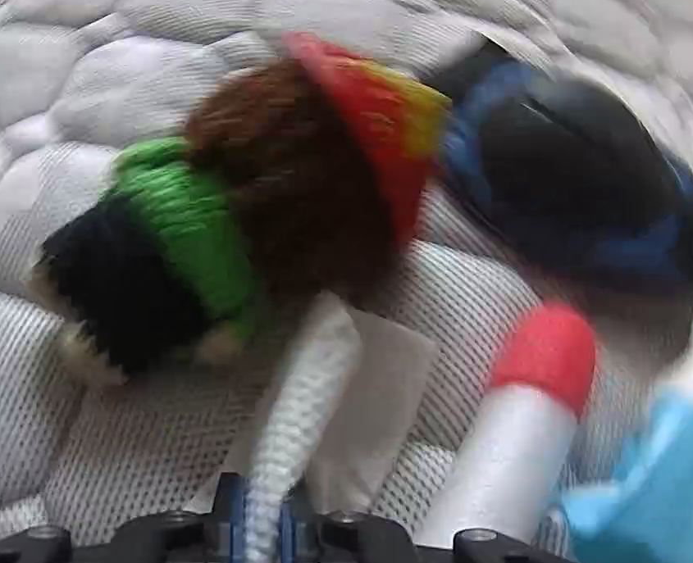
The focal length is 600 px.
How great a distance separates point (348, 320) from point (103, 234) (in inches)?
2.75

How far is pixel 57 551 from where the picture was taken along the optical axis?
0.07 m

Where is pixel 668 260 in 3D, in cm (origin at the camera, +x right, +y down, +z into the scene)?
(11.3, -1.0, 19.3)

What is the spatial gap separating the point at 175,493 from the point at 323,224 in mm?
84

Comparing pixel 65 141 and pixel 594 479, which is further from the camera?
pixel 65 141

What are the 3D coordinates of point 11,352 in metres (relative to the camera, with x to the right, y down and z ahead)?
(-0.106, 0.021, 0.174)

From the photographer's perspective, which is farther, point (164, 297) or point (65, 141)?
point (65, 141)

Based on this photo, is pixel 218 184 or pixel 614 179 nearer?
pixel 218 184

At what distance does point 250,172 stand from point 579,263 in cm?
11.2

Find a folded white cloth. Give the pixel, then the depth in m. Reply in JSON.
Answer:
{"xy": [306, 402], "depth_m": 0.136}

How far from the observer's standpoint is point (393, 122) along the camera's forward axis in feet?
0.53

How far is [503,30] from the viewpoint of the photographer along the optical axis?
0.28 m

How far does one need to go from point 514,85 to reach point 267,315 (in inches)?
4.99

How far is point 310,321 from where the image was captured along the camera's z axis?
0.555 ft

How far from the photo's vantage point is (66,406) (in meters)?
0.17

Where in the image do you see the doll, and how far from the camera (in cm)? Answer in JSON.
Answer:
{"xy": [246, 221], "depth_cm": 15.7}

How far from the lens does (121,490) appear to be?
15.6cm

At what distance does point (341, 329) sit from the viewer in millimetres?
163

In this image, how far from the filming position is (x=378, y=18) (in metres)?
0.27
